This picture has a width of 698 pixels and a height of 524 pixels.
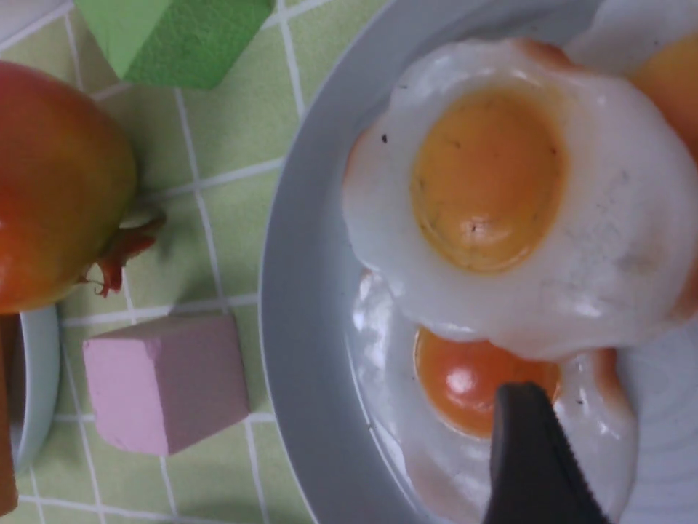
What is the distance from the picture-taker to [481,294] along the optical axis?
15.9cm

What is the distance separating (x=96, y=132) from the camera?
0.21 meters

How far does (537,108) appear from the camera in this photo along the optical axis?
14.6 centimetres

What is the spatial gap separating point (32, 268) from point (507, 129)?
0.454 feet

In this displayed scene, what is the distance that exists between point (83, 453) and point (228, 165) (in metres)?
0.15

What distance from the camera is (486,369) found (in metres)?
0.16

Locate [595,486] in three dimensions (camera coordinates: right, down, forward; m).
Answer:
(0.059, 0.054, 0.157)

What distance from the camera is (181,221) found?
0.23 m

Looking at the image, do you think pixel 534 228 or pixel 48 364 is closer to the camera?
pixel 534 228

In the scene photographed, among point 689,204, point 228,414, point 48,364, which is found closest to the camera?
point 689,204

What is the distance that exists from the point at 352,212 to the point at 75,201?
84 millimetres

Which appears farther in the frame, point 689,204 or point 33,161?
point 33,161

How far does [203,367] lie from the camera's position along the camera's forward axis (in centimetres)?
21.1

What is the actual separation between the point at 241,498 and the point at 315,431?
64mm

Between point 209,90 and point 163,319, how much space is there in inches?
3.19

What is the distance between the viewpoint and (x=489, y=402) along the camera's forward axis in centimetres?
16.5

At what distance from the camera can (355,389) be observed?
0.19 m

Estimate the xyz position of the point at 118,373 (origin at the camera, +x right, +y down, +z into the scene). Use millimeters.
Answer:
(-72, 35, 208)

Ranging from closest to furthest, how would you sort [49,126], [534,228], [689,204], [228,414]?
[689,204]
[534,228]
[49,126]
[228,414]

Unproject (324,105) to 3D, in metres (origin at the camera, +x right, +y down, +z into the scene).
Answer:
(-0.006, -0.040, 0.170)

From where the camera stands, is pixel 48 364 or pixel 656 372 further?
pixel 48 364

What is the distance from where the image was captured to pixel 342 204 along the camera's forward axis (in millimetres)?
184
